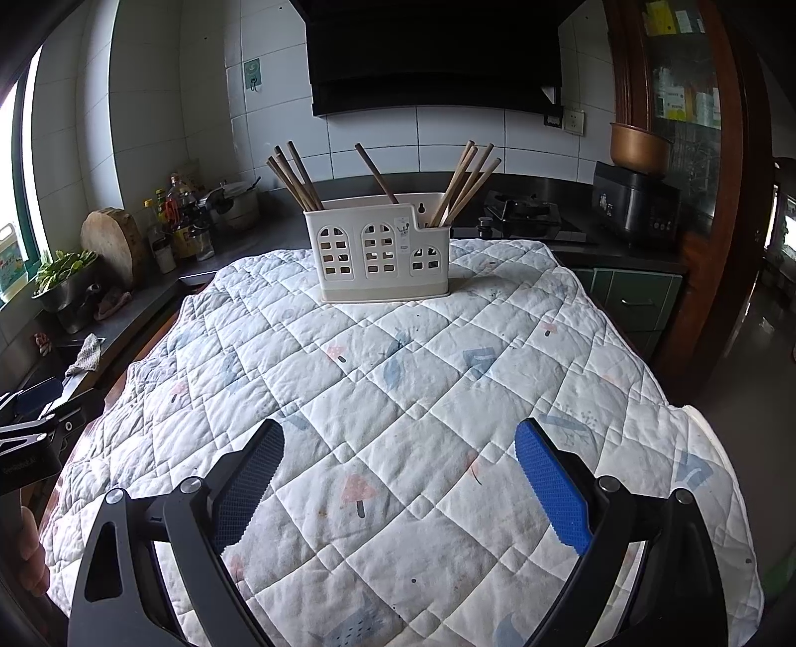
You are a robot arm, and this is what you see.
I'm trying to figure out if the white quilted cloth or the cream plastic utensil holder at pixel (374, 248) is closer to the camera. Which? the white quilted cloth
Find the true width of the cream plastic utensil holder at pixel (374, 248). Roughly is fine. 19 centimeters, roughly.
